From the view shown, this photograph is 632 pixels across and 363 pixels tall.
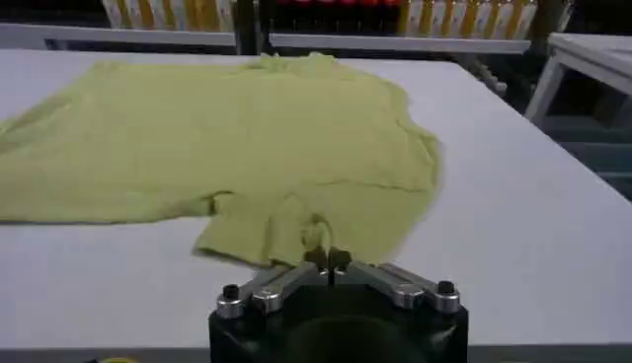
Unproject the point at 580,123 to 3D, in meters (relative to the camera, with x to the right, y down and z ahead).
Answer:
(1.738, -0.428, 2.161)

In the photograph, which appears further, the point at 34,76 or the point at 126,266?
the point at 34,76

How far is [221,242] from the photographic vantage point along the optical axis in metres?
0.252

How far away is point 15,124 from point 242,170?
29.7 centimetres

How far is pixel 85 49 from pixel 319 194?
4.788ft

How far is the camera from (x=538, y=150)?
40.0 cm

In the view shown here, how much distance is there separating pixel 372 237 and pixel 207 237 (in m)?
0.131

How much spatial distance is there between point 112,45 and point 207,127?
1.183 m

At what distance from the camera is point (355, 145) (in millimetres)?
387

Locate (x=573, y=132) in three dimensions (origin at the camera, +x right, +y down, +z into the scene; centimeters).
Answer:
(165.2, -36.0, 211.1)

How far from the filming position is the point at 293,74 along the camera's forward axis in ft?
1.888

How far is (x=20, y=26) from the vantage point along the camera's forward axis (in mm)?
1039

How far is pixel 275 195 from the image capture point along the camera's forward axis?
0.302 m

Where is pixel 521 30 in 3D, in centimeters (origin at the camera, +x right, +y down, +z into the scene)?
(67.5, -52.7, 108.1)

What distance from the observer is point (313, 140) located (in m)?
0.392

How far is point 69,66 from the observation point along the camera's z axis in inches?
22.31

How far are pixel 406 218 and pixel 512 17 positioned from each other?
1115mm

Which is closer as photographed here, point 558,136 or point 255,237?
point 255,237

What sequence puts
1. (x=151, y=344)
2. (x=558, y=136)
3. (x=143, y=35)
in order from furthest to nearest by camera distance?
(x=558, y=136) > (x=143, y=35) > (x=151, y=344)

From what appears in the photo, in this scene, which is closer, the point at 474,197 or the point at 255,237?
the point at 255,237

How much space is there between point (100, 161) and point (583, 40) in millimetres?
1174

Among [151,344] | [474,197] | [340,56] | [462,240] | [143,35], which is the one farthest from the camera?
[340,56]

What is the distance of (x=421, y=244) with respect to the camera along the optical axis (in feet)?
0.872
